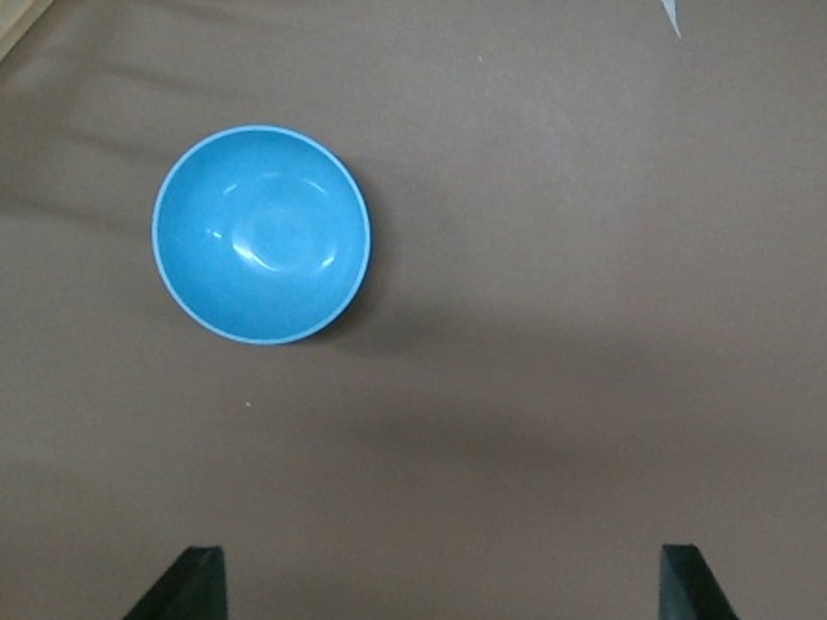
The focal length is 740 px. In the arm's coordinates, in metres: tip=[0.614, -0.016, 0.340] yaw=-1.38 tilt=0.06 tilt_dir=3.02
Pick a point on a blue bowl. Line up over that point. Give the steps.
Blue bowl: pixel (260, 217)
Spot straight below the gripper: (486, 302)
Error right in the image: about -0.149 m
Error up in the image: about 0.061 m
Image right, in the arm's axes = (cos(yaw), sin(yaw)) = (cos(-1.38), sin(-1.38)) = (0.190, -0.982)
Image up, in the arm's axes = (-sin(yaw), cos(yaw)) = (0.982, 0.190)
Move = error right * image right + error up * image up = -0.149 * (0.190, -0.982) + 0.061 * (0.982, 0.190) = (0.032, 0.158) m
New position = tip + move = (0.614, -0.016) + (0.032, 0.158) = (0.646, 0.142) m
Distance to move = sqrt(0.032^2 + 0.158^2) = 0.161 m
Lined up before moving (within 0.02 m)? 0.161 >= 0.02, so no
